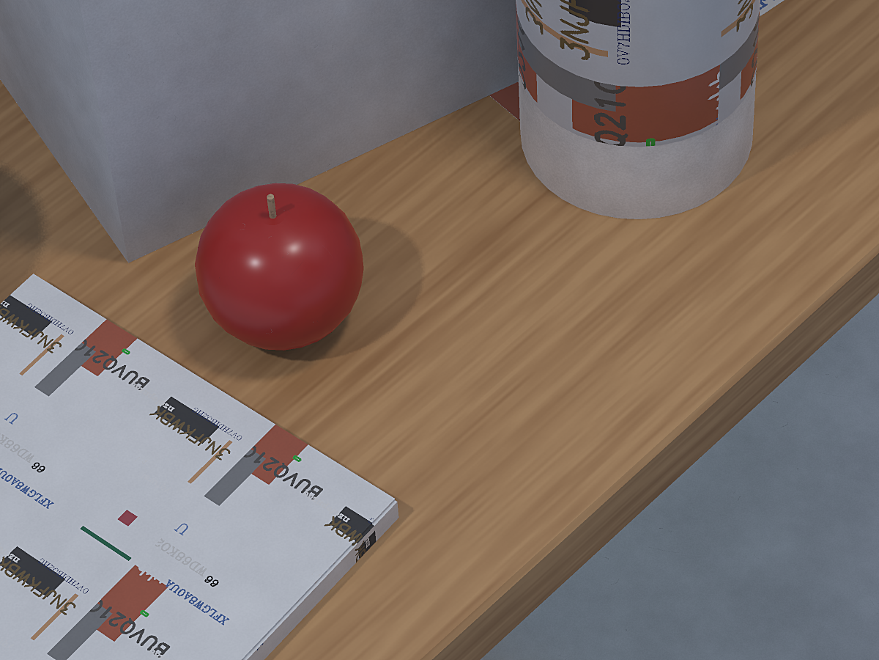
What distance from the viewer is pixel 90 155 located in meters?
1.126

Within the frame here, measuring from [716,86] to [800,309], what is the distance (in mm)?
86

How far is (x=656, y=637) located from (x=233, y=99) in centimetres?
81.3

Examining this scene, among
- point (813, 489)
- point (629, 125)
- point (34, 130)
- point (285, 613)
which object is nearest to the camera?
point (285, 613)

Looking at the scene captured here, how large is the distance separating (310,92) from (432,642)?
0.718 ft

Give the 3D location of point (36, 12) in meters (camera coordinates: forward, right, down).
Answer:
(1.104, -0.143, -0.113)

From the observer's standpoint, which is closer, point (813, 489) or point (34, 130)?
point (34, 130)

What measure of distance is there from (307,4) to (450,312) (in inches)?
4.82

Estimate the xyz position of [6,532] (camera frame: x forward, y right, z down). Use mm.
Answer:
(1061, -148, 69)

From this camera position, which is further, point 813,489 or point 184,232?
point 813,489

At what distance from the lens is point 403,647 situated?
1.037m

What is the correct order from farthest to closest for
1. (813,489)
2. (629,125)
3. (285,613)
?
(813,489), (629,125), (285,613)

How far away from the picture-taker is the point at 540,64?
1.112m

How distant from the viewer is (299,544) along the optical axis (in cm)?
105.2

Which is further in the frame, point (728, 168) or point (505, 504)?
point (728, 168)

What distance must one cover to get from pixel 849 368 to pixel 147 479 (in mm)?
975

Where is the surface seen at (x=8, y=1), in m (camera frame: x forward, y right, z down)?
(1.136, -0.158, -0.120)

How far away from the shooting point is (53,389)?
1099 millimetres

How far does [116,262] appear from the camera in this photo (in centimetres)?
114.8

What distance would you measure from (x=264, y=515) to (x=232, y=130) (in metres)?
0.152

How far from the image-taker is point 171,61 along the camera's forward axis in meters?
1.085

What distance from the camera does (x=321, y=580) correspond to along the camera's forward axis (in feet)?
3.426

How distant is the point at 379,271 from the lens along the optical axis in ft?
3.739
